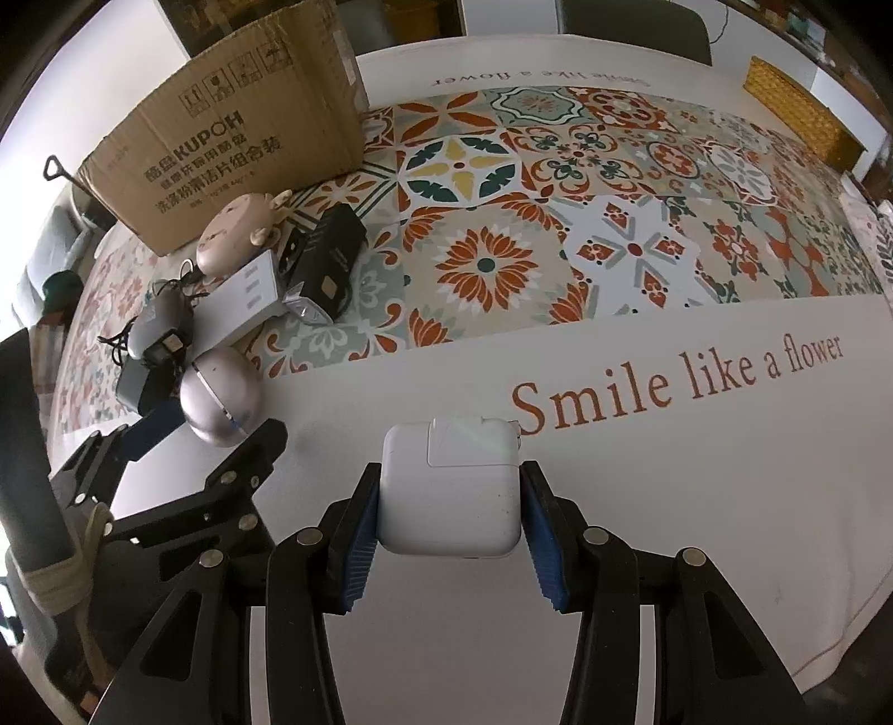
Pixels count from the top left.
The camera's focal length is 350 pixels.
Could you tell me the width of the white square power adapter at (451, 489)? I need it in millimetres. 41 millimetres
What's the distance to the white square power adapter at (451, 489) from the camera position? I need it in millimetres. 96 millimetres
